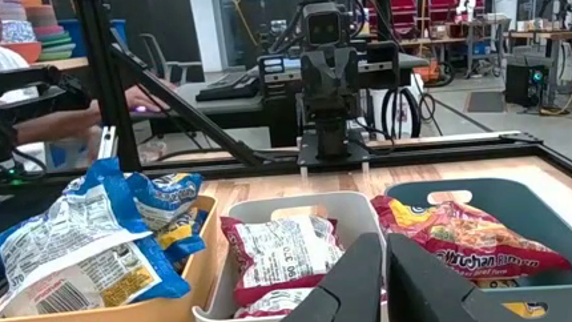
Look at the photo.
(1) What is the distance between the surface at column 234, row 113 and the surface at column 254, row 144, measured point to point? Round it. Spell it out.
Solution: eleven centimetres
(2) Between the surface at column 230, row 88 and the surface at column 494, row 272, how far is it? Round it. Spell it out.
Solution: one hundred five centimetres
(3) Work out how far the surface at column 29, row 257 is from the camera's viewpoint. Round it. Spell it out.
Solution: thirty-one centimetres
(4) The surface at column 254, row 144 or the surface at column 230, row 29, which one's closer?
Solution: the surface at column 254, row 144
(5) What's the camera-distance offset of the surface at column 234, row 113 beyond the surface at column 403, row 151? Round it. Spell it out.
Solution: thirty-five centimetres
